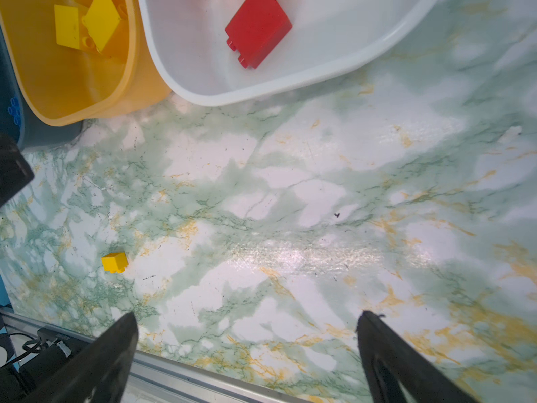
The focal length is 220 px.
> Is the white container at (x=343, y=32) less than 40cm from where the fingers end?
Yes
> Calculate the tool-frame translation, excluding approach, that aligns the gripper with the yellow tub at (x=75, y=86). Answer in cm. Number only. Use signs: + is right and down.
[-18.7, -7.8]
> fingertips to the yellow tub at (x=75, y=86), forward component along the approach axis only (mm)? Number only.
216
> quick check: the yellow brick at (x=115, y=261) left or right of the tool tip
left
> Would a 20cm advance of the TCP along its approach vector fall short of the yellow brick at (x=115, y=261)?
No
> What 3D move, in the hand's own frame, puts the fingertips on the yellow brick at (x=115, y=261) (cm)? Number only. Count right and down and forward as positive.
[-17.1, 12.0, 17.2]
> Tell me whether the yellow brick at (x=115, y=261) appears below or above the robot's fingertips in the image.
Above
